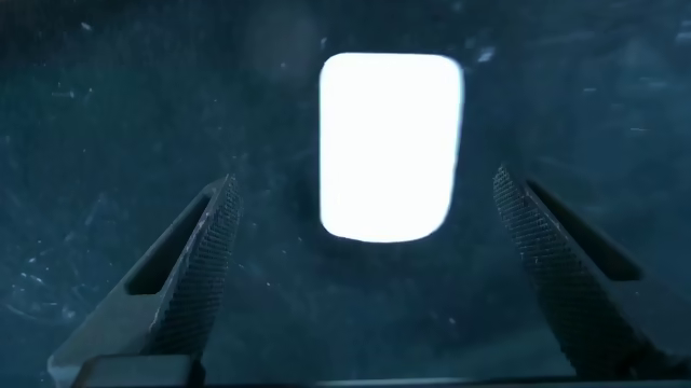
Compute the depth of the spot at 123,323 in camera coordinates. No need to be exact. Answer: around 7 cm
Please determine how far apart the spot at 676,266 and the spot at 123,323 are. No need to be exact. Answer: around 29 cm
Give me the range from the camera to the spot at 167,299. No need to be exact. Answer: around 7 cm
